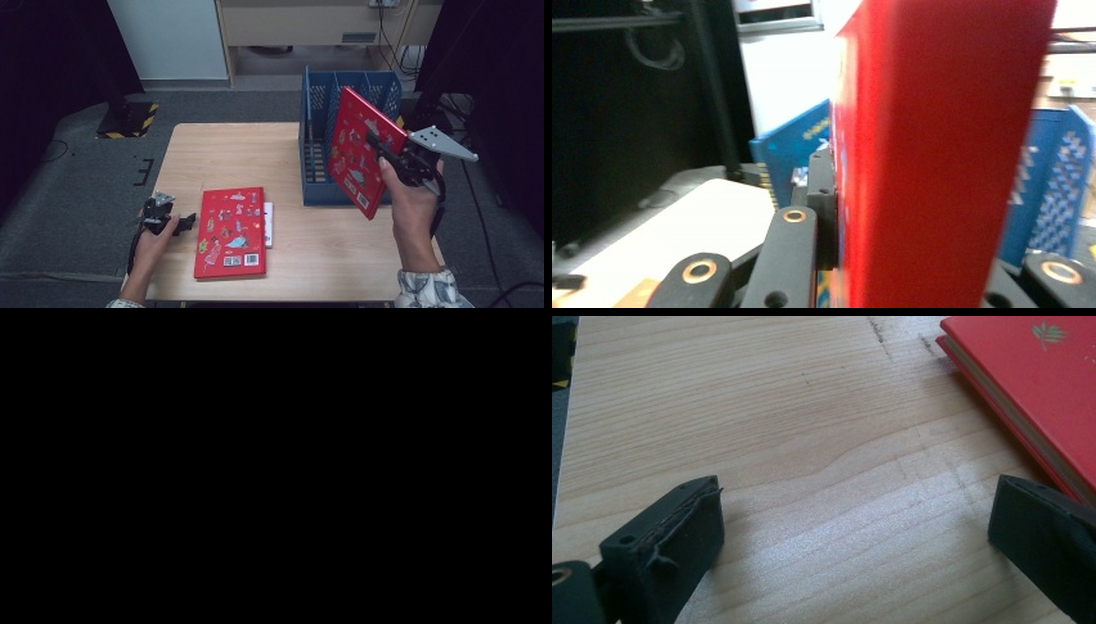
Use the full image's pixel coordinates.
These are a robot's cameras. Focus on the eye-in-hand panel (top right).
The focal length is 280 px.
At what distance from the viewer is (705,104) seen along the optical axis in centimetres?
165.2

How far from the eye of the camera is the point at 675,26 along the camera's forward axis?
1.462m

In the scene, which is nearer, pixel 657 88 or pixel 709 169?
pixel 657 88

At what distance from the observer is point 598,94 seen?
1272mm

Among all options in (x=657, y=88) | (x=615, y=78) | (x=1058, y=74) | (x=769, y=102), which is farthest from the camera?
(x=769, y=102)

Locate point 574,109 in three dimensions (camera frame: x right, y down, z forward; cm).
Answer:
(-106.9, -19.0, 118.9)

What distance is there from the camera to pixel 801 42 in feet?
5.264

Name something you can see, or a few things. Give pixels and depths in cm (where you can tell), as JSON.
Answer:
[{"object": "rack", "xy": [1053, 193], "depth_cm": 30.8}, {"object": "red book", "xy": [937, 147]}]

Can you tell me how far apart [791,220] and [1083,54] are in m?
1.499

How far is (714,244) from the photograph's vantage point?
539 millimetres

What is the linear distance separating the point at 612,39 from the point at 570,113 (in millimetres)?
391

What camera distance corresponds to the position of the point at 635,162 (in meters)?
1.503

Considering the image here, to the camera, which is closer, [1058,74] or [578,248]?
[1058,74]

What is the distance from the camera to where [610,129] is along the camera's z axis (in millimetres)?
1347

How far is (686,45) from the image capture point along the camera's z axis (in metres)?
1.503

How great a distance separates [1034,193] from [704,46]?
1.560m

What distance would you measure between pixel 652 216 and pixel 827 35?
1435 mm

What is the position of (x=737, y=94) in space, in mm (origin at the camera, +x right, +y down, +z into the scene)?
(-503, -349, 1633)
